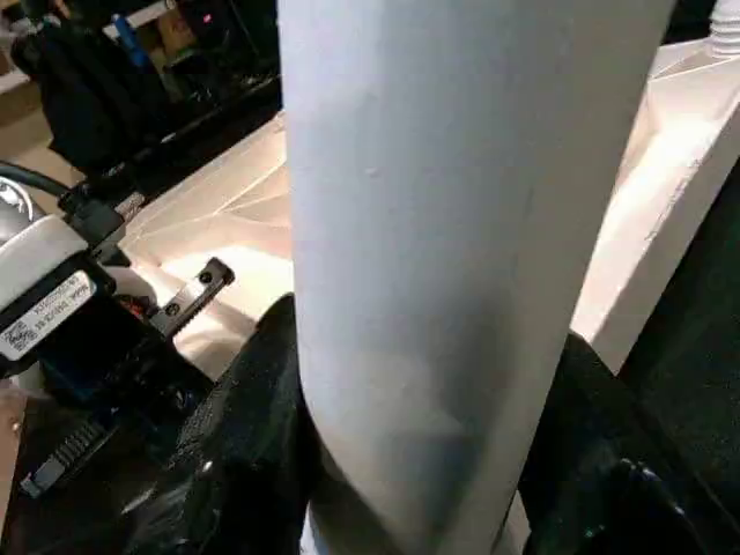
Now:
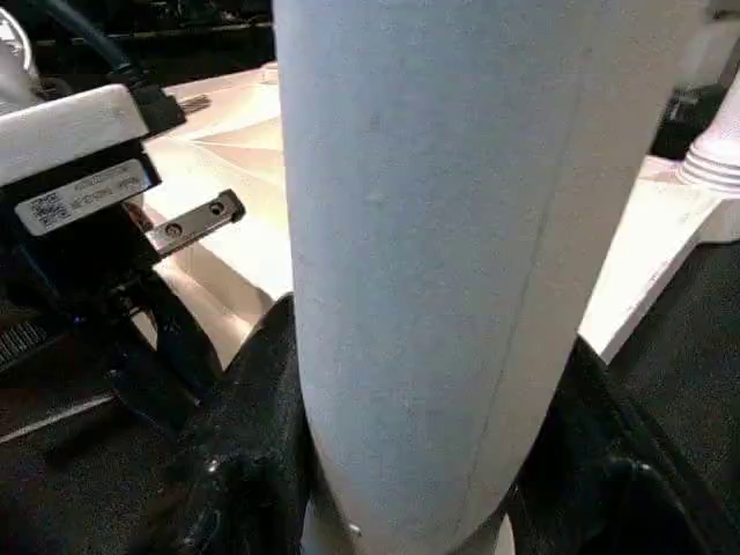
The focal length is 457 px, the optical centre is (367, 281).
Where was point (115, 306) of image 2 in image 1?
[143, 400]
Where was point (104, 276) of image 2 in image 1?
[123, 379]
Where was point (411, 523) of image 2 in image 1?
out of view
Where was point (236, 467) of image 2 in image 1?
on the gripper
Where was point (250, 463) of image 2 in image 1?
on the gripper
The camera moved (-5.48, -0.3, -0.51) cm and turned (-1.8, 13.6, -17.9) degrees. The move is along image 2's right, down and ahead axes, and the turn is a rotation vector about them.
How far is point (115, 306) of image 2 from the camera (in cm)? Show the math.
Match in image 1: (143, 400)
Lens distortion: small
Without the rotation = (143, 400) rotated by (1.8, -13.6, 17.9) degrees = (-39, 299)
Parallax in x = -39 - 115 = -154 px
Pixels from centre = -39 - 367 = -406 px
Depth = (focal length × move right - pixels from centre × move ahead) / parallax = (457 × (-5.48) - (-406) × (-0.51)) / (-154) = (-2504.36 - 207.06) / (-154) = -2711.42 / (-154) = 17.6 cm
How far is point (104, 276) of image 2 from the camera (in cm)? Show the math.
Match in image 1: (123, 379)
Lens distortion: small
Without the rotation = (123, 379) rotated by (1.8, -13.6, 17.9) degrees = (-58, 268)
Parallax in x = -58 - 104 = -162 px
Pixels from centre = -58 - 367 = -425 px
Depth = (focal length × move right - pixels from centre × move ahead) / parallax = (457 × (-5.48) - (-425) × (-0.51)) / (-162) = (-2504.36 - 216.75) / (-162) = -2721.11 / (-162) = 16.8 cm
